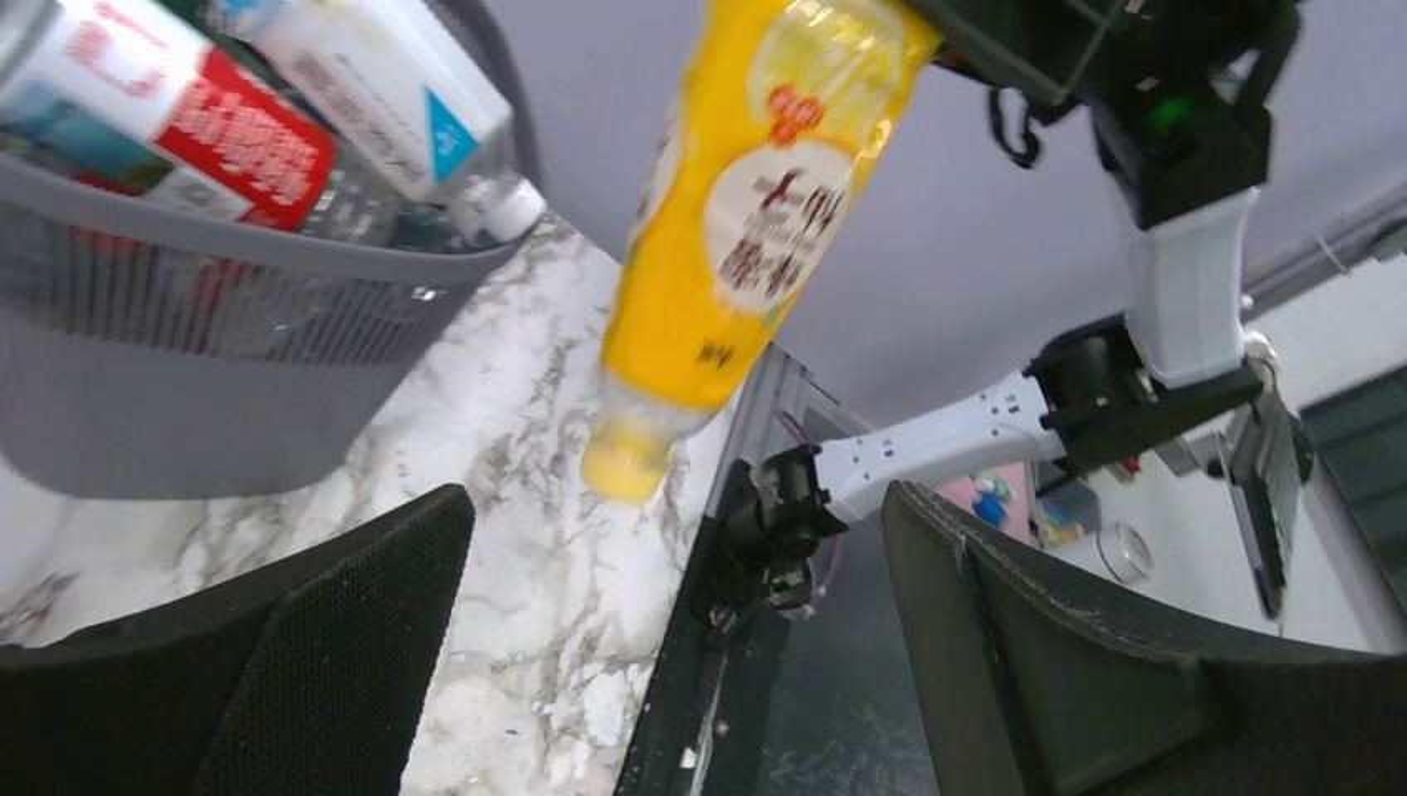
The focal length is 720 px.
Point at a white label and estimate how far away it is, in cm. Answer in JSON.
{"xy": [778, 198], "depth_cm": 20.4}
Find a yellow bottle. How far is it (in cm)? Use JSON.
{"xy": [798, 78], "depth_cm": 19.0}
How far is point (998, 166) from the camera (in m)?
0.73
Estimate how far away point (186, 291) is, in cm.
28.1
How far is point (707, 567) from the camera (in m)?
0.70
